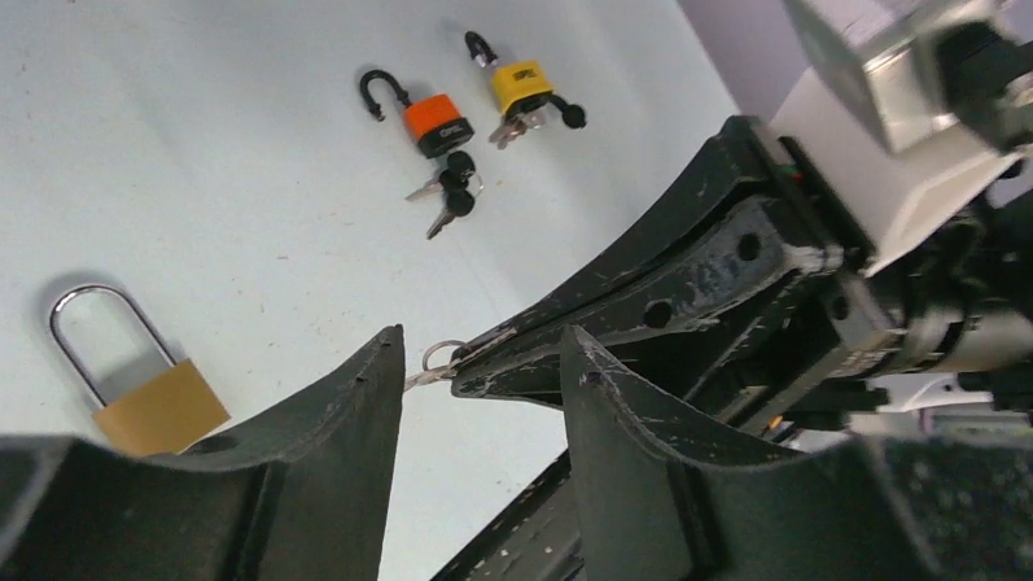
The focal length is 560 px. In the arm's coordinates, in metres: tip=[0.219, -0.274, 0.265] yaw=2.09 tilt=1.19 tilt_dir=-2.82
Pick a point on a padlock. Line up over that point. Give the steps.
Padlock: at (161, 418)
Going straight down, the gripper lands at: (313, 393)
Offset right in the image ≈ -0.087 m
Offset up in the image ≈ -0.017 m
Image right, in the arm's axes = (cos(yaw), sin(yaw)) = (cos(2.09), sin(2.09)) = (-0.496, 0.868)
Image up, in the arm's axes = (-sin(yaw), cos(yaw)) = (-0.868, -0.496)
Move = offset right × image right + offset up × image up = -0.087 × (-0.496, 0.868) + (-0.017) × (-0.868, -0.496) = (0.058, -0.067) m
Goal = tip + move = (0.219, -0.274) + (0.058, -0.067) = (0.277, -0.341) m
Length of the move = √(0.058² + (-0.067)²) = 0.089 m
Already lined up (within 0.02 m)? 0.089 ≥ 0.02, so no
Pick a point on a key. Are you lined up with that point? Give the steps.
Key: at (458, 199)
Going straight down, the gripper lands at: (313, 393)
Offset right in the image ≈ 0.101 m
Offset up in the image ≈ 0.157 m
Image right, in the arm's axes = (cos(yaw), sin(yaw)) = (cos(2.09), sin(2.09)) = (-0.496, 0.868)
Image up, in the arm's axes = (-sin(yaw), cos(yaw)) = (-0.868, -0.496)
Move = offset right × image right + offset up × image up = 0.101 × (-0.496, 0.868) + 0.157 × (-0.868, -0.496) = (-0.186, 0.010) m
Goal = tip + move = (0.219, -0.274) + (-0.186, 0.010) = (0.033, -0.264) m
Length of the move = √((-0.186)² + 0.010²) = 0.186 m
Lined up (within 0.02 m)? 0.186 ≥ 0.02, so no
